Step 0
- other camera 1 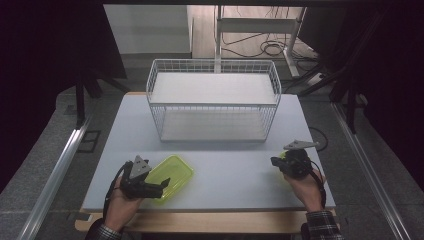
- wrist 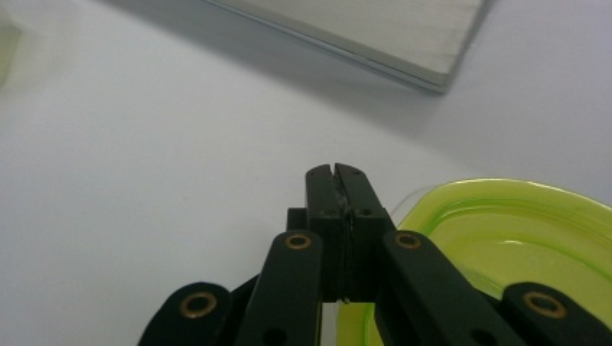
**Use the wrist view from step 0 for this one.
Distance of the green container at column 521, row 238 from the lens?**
13.5 cm

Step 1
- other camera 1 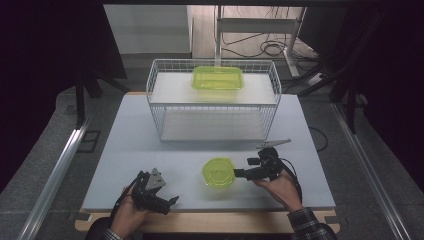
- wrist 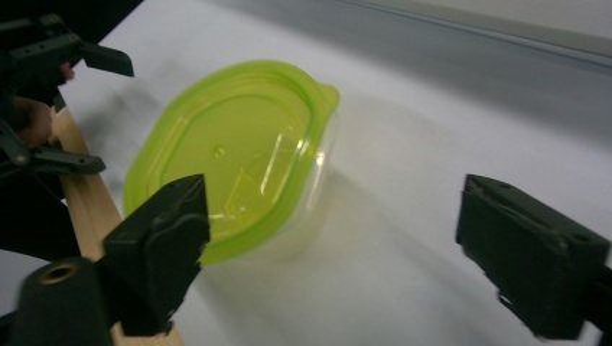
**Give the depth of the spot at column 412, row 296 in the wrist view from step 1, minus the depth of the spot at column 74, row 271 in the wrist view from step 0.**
-2.5 cm

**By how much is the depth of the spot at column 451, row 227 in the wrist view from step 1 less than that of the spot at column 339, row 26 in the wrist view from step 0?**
6.2 cm

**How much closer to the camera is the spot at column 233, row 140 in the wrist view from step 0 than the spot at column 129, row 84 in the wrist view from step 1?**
14.7 cm

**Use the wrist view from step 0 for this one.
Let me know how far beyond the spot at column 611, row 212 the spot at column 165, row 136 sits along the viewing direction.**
7.5 cm

